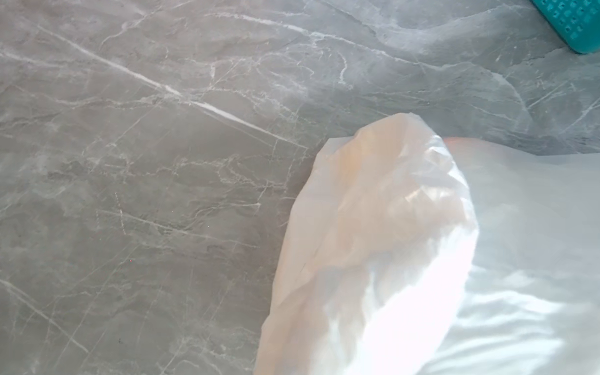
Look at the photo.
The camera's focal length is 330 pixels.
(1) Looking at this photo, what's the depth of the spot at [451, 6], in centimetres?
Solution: 37.3 centimeters
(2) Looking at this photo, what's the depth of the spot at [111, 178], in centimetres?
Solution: 34.4 centimeters
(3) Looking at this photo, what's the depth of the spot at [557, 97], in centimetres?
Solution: 33.0 centimeters
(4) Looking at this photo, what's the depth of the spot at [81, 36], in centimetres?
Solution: 39.5 centimeters
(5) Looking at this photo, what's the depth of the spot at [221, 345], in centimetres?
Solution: 29.6 centimeters
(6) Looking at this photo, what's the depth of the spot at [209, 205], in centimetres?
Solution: 32.9 centimeters
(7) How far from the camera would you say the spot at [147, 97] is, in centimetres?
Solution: 36.6 centimeters
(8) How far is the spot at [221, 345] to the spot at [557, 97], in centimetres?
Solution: 40.8 centimeters
